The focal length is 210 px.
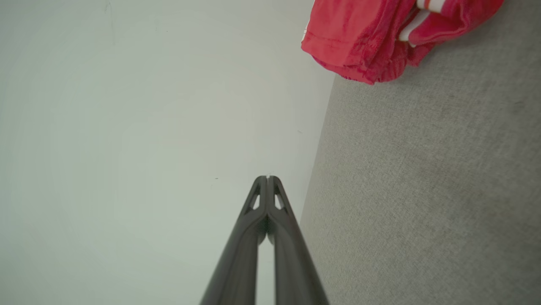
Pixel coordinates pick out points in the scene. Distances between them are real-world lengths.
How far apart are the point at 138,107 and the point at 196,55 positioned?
0.149 meters

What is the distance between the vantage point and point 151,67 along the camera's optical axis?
1.250 ft

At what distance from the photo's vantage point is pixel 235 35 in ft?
1.230

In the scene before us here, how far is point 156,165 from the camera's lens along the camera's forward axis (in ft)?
1.368

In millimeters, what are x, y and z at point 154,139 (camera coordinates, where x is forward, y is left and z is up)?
(406, 225, 24)

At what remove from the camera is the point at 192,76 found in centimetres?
38.6

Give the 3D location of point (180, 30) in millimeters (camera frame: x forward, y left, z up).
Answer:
(371, 160, 219)

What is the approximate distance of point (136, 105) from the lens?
0.396m

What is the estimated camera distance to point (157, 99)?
39.4cm

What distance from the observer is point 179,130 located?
1.333 ft

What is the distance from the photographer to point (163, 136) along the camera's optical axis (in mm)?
406

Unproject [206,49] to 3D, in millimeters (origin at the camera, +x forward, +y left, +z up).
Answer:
(377, 115, 186)

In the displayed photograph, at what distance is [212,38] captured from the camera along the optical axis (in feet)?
1.233
